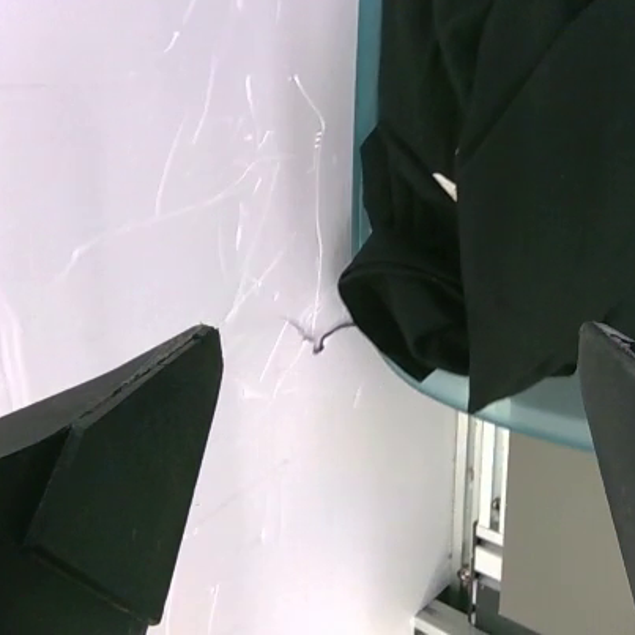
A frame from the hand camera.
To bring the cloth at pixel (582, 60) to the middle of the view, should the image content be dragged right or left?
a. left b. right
a
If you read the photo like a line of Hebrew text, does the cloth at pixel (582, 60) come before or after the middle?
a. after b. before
b
